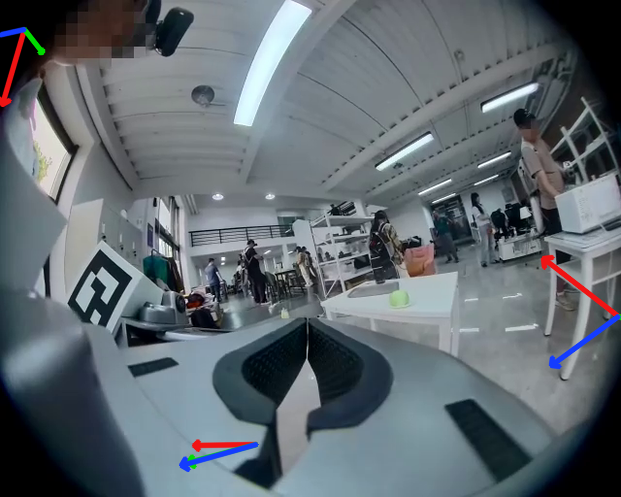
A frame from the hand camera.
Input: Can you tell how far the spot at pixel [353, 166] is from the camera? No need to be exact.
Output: Estimated at 2.7m.
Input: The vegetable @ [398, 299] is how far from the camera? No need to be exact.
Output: Estimated at 0.6m.
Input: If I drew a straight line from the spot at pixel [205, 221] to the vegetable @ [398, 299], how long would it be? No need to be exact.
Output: I'd say 7.5m.
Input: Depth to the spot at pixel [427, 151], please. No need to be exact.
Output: The depth is 2.6m.
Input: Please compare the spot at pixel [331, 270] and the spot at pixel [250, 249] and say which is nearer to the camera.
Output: The spot at pixel [331, 270] is nearer the lens.
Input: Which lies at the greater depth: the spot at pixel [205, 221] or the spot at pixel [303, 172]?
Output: I'd go with the spot at pixel [205, 221].
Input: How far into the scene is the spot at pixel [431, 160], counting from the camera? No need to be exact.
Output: It's about 2.8m away.
